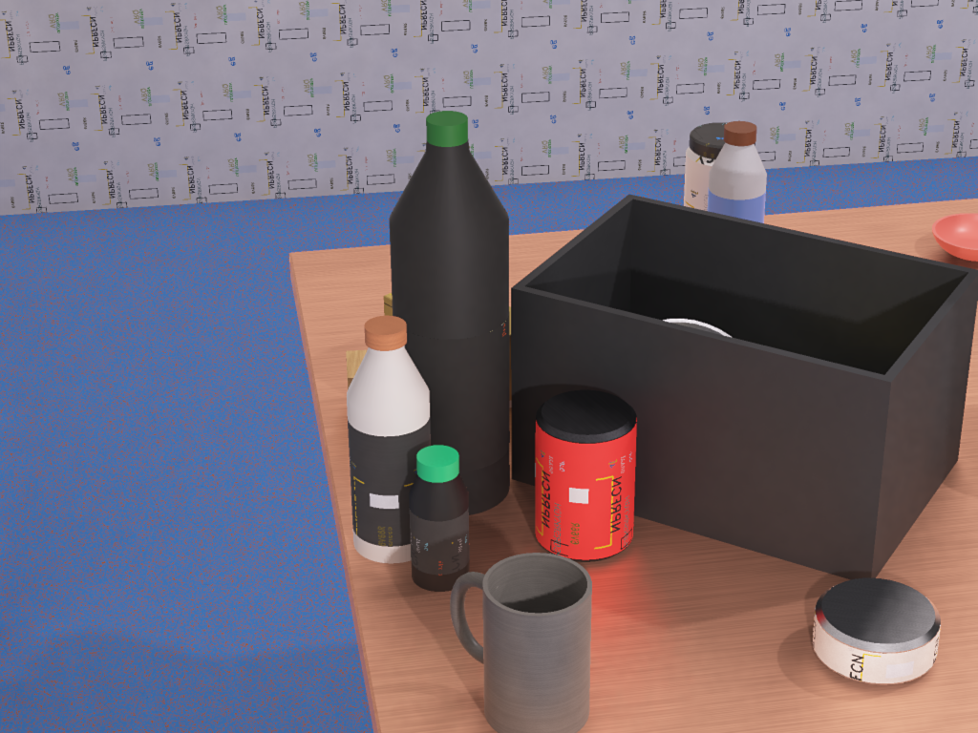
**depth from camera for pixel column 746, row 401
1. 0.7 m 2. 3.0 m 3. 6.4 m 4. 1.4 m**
4. 1.4 m

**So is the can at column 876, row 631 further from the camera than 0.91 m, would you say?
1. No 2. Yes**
2. Yes

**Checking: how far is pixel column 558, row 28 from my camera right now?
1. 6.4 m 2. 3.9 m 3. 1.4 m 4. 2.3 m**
2. 3.9 m

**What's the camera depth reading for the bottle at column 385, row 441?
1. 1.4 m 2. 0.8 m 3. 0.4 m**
1. 1.4 m

